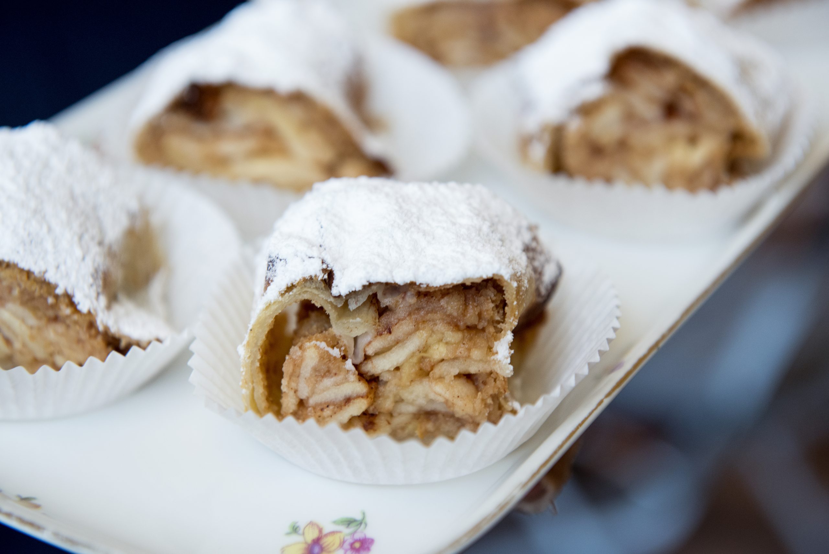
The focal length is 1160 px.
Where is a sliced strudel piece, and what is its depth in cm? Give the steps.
Location: (394, 307)
Edge pixels: (242, 364), (548, 254)
Size in pixels = √((548 - 242)² + (364 - 254)²) = 325 px
Real size ≈ 6.4 cm
Depth = focal length · real size / size in pixels = 1160 · 6.4 / 325 = 22.8 cm
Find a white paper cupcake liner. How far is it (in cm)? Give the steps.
Location: (408, 459)
Edge pixels: (206, 402), (587, 372)
Size in pixels = √((587 - 206)² + (402 - 372)²) = 382 px
Real size ≈ 7.7 cm
Depth = focal length · real size / size in pixels = 1160 · 7.7 / 382 = 23.4 cm
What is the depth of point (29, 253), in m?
0.236
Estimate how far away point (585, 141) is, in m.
0.318
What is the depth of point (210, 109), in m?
0.323
